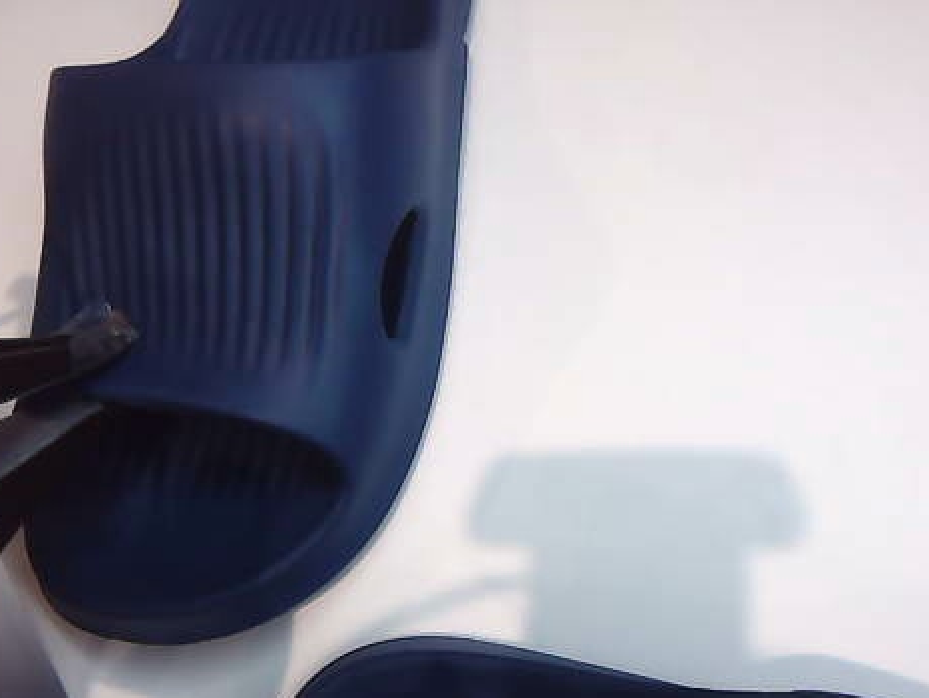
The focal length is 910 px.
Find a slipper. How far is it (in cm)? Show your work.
Location: (254, 176)
Endpoints: (38, 305), (443, 329)
Span in the image = sqrt((443 - 38)**2 + (329 - 305)**2) = 406 px
True span ~ 10.8 cm
Depth = focal length * true span / span in the image = 910 * 10.8 / 406 = 24.2 cm
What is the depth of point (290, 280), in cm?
22.3
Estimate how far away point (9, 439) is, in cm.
21.2
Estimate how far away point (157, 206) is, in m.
0.232
